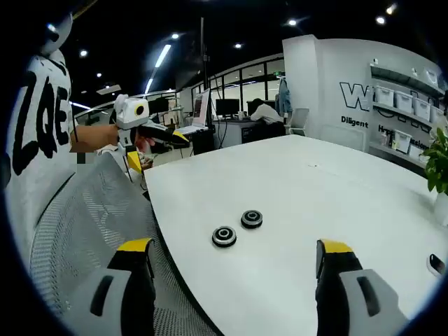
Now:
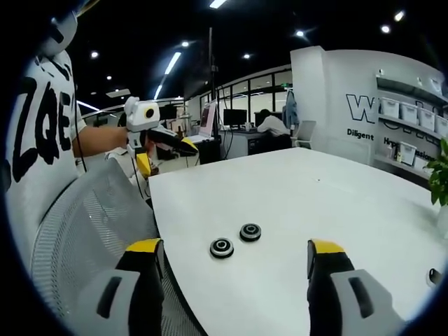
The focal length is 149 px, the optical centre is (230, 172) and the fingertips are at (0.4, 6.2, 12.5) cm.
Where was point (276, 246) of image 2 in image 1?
[279, 233]
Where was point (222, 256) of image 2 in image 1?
[225, 245]
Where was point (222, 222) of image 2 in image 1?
[223, 210]
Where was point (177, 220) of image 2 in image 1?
[176, 210]
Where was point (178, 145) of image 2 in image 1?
[169, 139]
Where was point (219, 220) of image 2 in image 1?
[219, 208]
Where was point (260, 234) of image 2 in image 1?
[261, 220]
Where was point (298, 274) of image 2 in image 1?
[303, 261]
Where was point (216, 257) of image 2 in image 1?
[219, 246]
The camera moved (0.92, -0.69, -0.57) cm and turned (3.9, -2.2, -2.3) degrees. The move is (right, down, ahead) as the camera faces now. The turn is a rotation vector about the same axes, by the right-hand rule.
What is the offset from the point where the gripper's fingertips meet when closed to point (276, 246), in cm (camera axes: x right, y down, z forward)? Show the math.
Same point in image 1: (279, 233)
Lens distortion: too large to triangulate
Depth ≈ 25.8 cm
Right of the camera ≈ 9.2 cm
Down from the camera ≈ 14.8 cm
Offset = (right, down, depth) − fingertips = (9.2, 14.8, 25.8) − (0.4, 6.2, 12.5) = (8.8, 8.6, 13.3) cm
If I closed now, would that point be between the fingertips? no
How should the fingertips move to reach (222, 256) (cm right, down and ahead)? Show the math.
Same point in image 1: (225, 245)
Lens distortion: too large to triangulate
Depth ≈ 23.4 cm
Right of the camera ≈ -1.3 cm
Down from the camera ≈ 15.1 cm
Offset = (right, down, depth) − fingertips = (-1.3, 15.1, 23.4) − (0.4, 6.2, 12.5) = (-1.7, 8.9, 10.9) cm
If I closed now, would that point be between the fingertips? no
